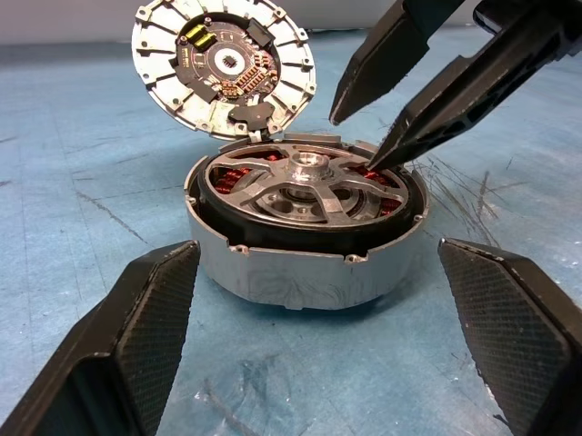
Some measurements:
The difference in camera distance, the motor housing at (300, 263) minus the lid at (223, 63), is -7.2 centimeters.
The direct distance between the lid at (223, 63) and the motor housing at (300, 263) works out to 12.5 centimeters.
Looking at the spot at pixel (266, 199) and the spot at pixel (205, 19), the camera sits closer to the spot at pixel (266, 199).
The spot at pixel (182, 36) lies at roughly 17.8 centimeters from the camera.
